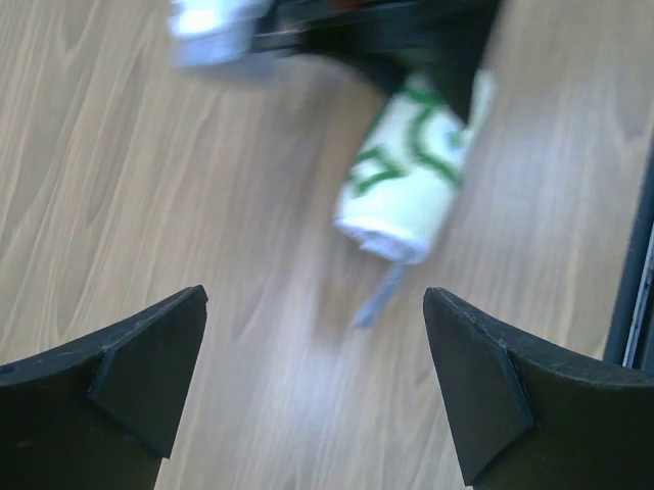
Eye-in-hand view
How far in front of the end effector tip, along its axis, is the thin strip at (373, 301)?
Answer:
0.068 m
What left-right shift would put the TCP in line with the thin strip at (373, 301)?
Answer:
Right by 0.037 m
